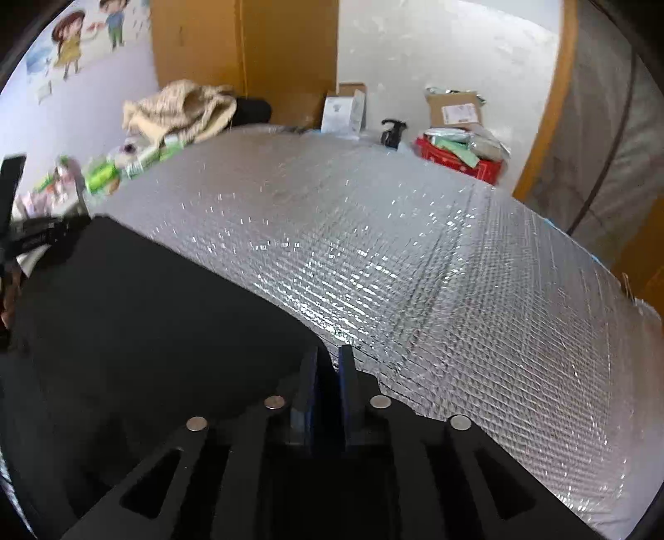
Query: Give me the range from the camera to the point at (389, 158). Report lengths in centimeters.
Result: Approximately 29.8cm.
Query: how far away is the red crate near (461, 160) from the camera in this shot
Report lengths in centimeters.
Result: Approximately 68.9cm.
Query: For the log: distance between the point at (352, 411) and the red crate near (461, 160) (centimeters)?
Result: Approximately 86.9cm.
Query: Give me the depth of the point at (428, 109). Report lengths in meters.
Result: Approximately 0.845m.
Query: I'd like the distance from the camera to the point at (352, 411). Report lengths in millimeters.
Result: Approximately 73mm.
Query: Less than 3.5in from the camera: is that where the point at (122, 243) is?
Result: No.
